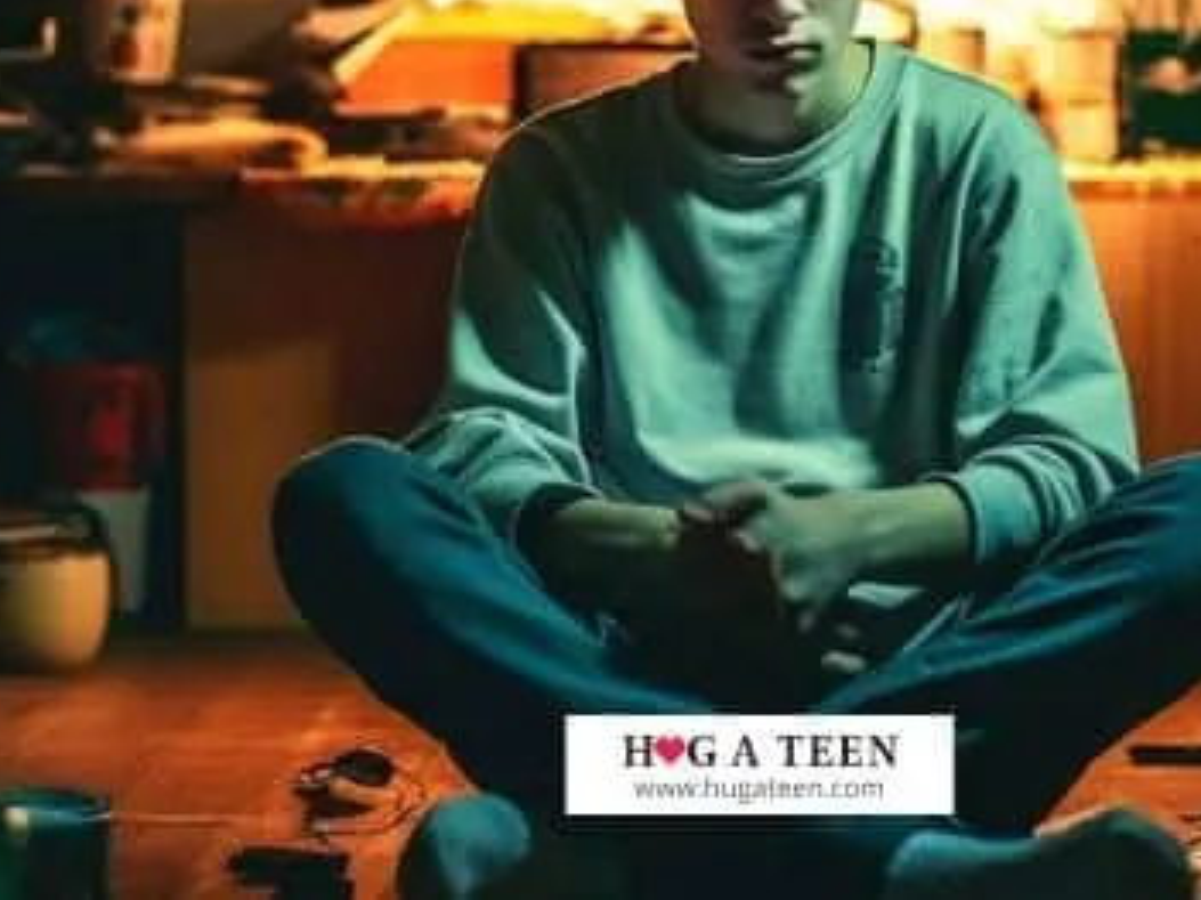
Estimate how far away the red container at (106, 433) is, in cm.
352.1
